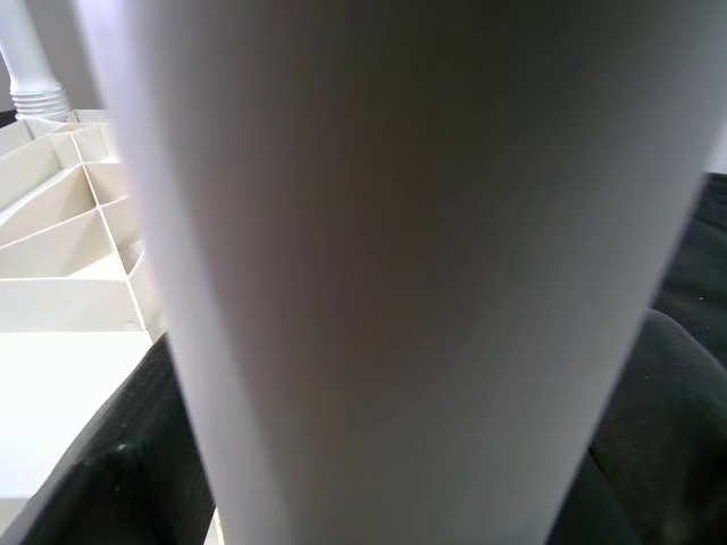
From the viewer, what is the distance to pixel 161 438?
0.06m

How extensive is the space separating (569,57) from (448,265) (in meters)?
0.02

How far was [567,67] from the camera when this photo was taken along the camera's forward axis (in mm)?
43

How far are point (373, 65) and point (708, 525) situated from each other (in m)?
0.07

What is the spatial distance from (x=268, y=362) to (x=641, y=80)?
52 millimetres

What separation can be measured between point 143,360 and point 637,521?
0.247 ft

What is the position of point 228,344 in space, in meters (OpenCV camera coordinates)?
(-0.018, 0.010, 0.060)

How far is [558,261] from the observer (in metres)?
0.05

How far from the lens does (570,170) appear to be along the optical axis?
0.156 ft

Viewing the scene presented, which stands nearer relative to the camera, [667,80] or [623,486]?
[667,80]

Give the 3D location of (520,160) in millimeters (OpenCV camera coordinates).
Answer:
(16, -11, 46)

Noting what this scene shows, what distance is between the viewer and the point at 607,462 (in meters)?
0.07

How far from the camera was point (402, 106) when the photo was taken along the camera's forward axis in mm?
44

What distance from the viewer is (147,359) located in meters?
0.07

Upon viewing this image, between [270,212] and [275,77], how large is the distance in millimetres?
14

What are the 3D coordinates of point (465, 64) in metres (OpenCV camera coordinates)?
(0.009, -0.018, 0.041)

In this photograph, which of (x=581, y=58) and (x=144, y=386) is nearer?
(x=581, y=58)

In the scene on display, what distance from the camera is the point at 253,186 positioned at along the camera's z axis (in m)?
0.05

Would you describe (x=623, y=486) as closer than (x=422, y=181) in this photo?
No

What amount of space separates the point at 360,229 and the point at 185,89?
0.02 m

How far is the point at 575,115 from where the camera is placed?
0.148 feet
